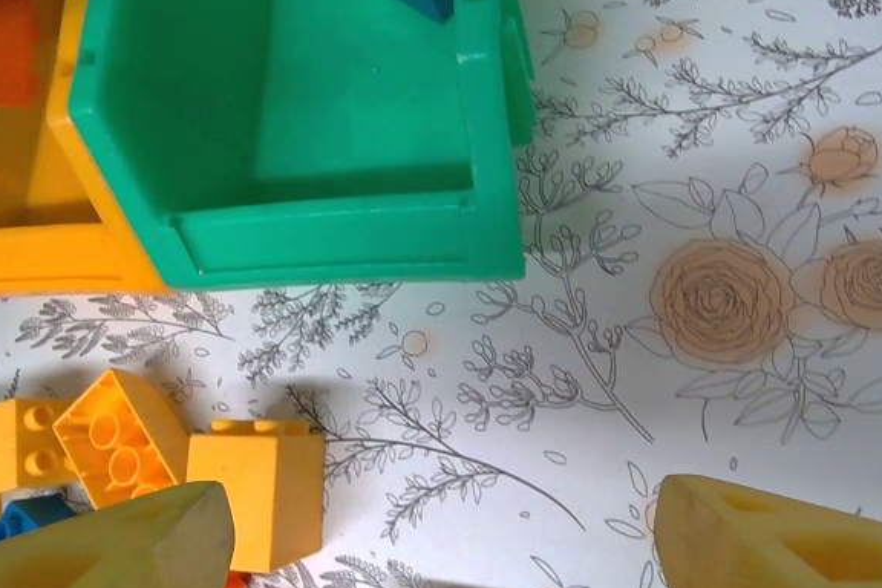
Ignoring the half of the frame that the part of the yellow plastic bin located at (25, 198) is missing from, which half remains to look at, left or right?
left
Which side edge, left or right, could the yellow plastic bin located at (25, 198) reach with the shorter sideways trip?
left
Should a hand pushing the smooth boxy yellow brick located at (0, 447) toward the gripper rest on its right side, camera's view?
no
Suppose the picture is shown in a mirror. Does the smooth boxy yellow brick located at (0, 447) then appear on the left?
no
If this photo were flipped top to bottom, which half would the yellow lego located at (267, 463) appear in, left or right?
left
